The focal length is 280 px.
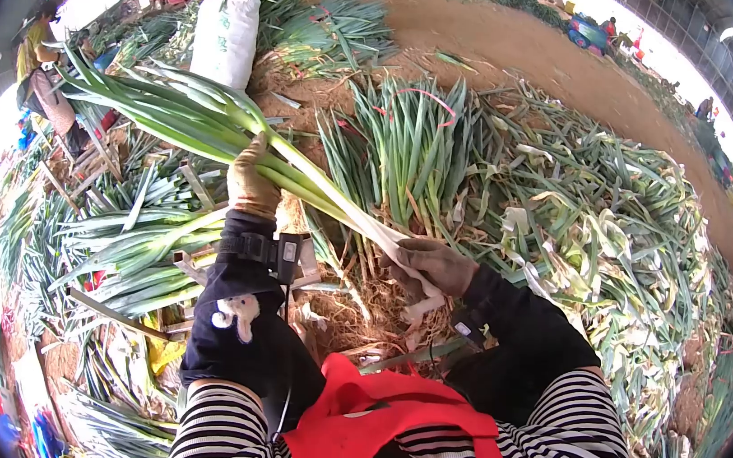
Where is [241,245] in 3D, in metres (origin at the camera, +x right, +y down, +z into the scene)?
(-0.156, 0.022, 0.322)

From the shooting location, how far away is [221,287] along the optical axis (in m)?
0.283

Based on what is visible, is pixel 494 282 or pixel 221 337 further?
pixel 494 282

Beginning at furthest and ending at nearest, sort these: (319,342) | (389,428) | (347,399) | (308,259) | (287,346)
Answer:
1. (319,342)
2. (308,259)
3. (347,399)
4. (287,346)
5. (389,428)

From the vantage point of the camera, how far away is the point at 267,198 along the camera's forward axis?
364mm

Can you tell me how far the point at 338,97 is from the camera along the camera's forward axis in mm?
1360

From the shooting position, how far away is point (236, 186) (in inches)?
13.42

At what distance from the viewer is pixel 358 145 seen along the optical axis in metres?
1.155

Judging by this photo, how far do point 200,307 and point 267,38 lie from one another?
1682mm

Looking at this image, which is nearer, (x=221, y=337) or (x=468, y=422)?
(x=468, y=422)

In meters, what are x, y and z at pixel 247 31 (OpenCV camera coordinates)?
(-0.635, -1.043, 1.093)

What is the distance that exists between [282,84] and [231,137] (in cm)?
125.7

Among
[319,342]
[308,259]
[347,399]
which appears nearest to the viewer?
[347,399]

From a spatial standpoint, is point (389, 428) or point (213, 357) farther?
point (213, 357)

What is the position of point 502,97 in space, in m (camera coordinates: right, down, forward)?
(0.848, -0.816, 1.438)

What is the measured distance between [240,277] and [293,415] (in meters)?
0.222

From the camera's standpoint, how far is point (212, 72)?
1062 mm

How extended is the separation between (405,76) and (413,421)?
5.557 ft

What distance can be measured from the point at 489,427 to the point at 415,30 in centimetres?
272.9

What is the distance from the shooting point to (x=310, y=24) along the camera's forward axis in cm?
135.2

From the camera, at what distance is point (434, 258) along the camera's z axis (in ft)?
1.209

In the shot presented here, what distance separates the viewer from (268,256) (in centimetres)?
34.5

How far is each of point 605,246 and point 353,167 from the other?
0.986 meters
